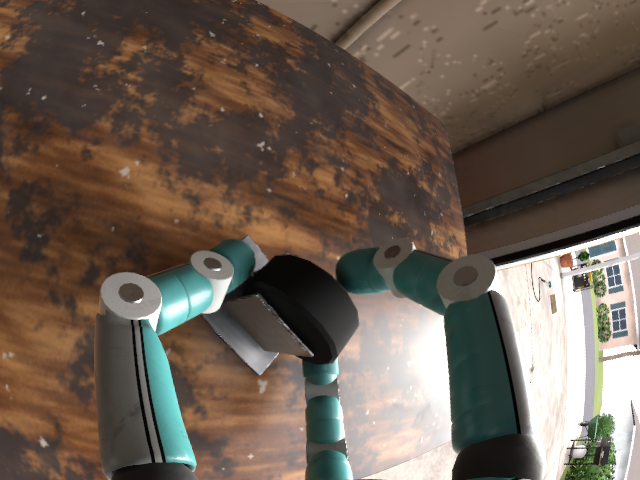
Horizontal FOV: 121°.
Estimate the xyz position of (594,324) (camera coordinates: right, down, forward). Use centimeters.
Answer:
(1389.7, 427.8, 1043.9)

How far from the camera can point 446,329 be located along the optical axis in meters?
0.072

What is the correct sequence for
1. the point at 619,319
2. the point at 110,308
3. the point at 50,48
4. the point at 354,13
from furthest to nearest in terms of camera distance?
the point at 619,319, the point at 354,13, the point at 50,48, the point at 110,308

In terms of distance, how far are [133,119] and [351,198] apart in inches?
6.24

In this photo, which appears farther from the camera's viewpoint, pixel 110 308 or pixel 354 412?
pixel 354 412

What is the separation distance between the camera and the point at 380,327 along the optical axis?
209 millimetres

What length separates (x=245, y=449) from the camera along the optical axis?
130mm

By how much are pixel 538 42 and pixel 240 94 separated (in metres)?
0.556

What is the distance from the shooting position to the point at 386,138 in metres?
0.277

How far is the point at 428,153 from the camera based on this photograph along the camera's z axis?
323 mm

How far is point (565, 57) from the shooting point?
37.5 centimetres

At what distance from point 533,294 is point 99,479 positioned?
4.112 metres

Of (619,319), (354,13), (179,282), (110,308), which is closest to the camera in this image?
(110,308)

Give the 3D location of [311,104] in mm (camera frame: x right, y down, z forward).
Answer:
(-7, -109, 226)

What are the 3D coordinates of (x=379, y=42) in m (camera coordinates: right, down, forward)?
(0.105, -0.348, 0.448)

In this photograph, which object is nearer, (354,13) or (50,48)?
(50,48)

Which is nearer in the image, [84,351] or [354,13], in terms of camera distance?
[84,351]

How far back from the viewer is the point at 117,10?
0.139 m

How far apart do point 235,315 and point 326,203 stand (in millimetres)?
102

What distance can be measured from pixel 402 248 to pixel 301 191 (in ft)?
0.352

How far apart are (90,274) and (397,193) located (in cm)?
23.8

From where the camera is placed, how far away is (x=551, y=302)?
12.049ft

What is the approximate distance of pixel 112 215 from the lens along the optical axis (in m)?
0.123
